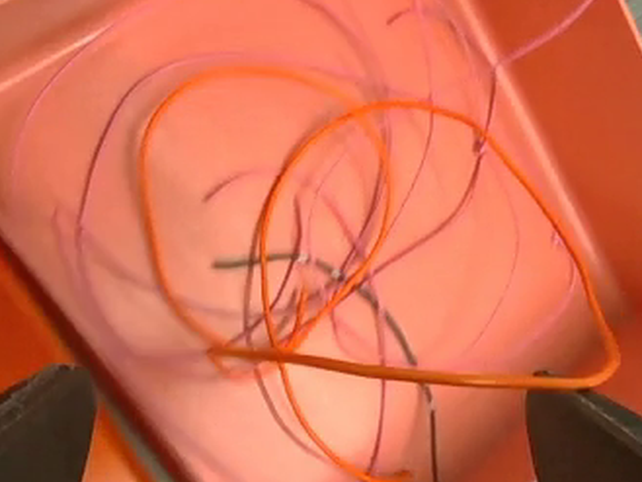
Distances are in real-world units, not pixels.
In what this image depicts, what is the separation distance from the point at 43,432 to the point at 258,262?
12.5cm

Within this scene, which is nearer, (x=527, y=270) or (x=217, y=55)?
(x=217, y=55)

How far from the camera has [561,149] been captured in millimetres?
281

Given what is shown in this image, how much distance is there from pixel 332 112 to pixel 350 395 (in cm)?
9.2

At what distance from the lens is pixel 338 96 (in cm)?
25.2

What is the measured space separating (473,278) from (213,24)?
123mm

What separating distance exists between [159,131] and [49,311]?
0.259 feet

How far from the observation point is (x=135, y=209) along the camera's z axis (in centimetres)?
22.2

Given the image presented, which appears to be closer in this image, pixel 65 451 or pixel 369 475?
pixel 65 451

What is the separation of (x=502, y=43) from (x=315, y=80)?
0.237ft

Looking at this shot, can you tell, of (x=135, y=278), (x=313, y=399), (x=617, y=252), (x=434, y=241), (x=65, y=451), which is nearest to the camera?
(x=65, y=451)

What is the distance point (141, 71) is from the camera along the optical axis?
0.224 m

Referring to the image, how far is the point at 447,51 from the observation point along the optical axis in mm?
272

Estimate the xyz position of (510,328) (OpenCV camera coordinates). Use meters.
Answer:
(0.069, 0.032, 0.279)

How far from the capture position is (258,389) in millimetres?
236

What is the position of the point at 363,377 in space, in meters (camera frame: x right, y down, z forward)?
(0.014, 0.045, 0.252)

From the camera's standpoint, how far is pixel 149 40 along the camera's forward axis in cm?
22.5

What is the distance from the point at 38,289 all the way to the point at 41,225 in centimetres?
5.2

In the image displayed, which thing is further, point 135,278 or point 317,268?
point 317,268

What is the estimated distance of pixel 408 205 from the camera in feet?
0.861

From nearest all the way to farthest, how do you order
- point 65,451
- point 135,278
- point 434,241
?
point 65,451, point 135,278, point 434,241

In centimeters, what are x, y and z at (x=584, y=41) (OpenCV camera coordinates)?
(8.4, -6.3, 24.6)

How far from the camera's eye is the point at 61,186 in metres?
0.213
